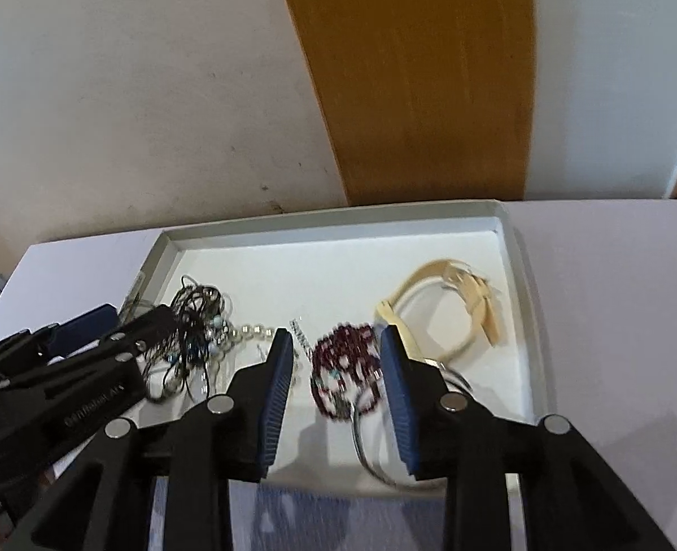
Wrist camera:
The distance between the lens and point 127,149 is 30.7 centimetres.
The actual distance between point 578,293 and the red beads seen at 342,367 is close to 16.6 centimetres.
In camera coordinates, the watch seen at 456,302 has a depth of 21.9 centimetres.
